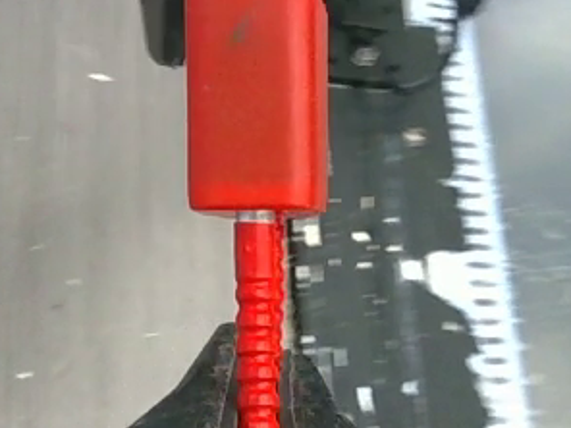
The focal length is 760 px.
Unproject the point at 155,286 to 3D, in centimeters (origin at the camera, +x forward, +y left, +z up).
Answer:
(37.0, 6.4, -3.6)

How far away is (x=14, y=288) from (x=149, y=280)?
64mm

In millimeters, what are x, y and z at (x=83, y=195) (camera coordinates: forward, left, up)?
(373, 100, 9)

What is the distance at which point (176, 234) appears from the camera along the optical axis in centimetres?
38.3

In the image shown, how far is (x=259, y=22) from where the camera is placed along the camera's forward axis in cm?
10.2

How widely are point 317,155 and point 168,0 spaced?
54 millimetres

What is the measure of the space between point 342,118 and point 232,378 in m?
0.33

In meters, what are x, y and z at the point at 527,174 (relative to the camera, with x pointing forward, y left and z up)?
(0.473, -0.149, 0.024)

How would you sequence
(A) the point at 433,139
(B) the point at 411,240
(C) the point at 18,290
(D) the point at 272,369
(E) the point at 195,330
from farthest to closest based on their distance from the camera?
(A) the point at 433,139 > (B) the point at 411,240 > (E) the point at 195,330 > (C) the point at 18,290 > (D) the point at 272,369

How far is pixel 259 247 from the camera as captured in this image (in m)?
0.10

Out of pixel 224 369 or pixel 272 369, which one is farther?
pixel 224 369

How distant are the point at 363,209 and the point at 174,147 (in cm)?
11.0

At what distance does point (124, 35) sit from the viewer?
0.41 metres

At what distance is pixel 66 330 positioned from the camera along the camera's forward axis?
0.35m

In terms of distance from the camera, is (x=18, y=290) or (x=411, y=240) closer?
(x=18, y=290)

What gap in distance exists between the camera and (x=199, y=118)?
10.2cm

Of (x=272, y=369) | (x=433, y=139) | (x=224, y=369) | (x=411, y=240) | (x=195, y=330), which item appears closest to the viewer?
(x=272, y=369)

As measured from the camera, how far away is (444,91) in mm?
472

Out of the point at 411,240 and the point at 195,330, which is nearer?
the point at 195,330

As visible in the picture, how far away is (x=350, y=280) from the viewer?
0.41 m

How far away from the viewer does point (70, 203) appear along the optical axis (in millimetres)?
369

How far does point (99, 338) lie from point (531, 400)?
23.9 centimetres

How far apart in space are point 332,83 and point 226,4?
34.6 centimetres
